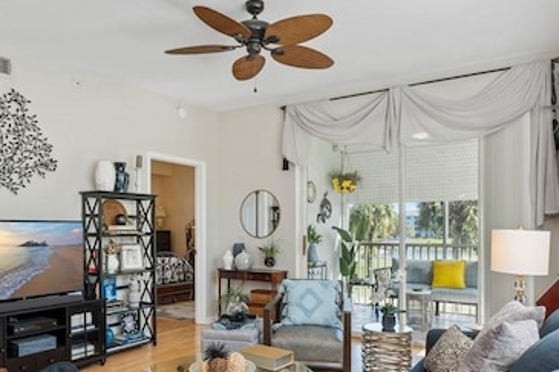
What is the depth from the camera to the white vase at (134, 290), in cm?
525.8
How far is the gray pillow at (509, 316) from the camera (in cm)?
243.6
